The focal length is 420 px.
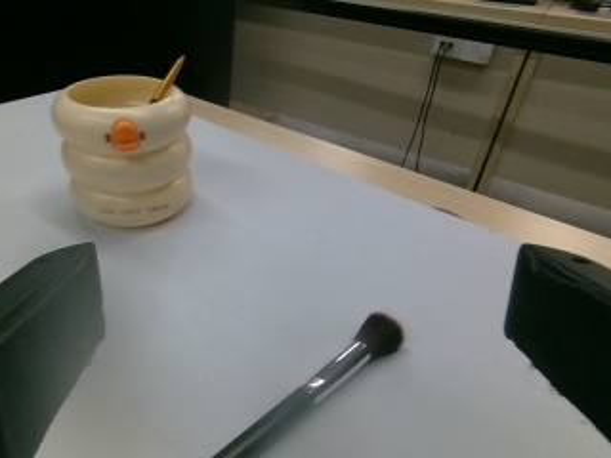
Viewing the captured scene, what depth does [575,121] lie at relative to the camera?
127.9cm

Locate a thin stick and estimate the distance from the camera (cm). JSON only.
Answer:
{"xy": [168, 79], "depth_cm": 31.8}

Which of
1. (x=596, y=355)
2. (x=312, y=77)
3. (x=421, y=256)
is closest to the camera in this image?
(x=596, y=355)

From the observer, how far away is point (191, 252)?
310mm

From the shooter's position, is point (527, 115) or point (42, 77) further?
point (527, 115)

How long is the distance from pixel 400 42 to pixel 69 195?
1.291 m

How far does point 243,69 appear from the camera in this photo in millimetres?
1733

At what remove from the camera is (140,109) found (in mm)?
277

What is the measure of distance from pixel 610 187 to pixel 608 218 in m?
0.126

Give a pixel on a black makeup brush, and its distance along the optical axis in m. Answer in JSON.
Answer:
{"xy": [312, 388], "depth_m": 0.216}

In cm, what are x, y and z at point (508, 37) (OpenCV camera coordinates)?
(43.0, -40.9, 92.2)

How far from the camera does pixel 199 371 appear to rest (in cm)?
22.7

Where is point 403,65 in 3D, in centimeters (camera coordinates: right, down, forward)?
(32.3, -54.3, 141.1)

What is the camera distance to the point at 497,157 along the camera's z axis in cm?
142.4

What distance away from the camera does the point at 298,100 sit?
65.52 inches

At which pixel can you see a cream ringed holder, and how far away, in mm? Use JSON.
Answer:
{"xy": [123, 149], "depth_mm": 275}

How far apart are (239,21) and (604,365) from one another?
1809mm

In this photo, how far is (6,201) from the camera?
334mm

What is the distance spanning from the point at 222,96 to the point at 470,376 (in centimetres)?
135.7
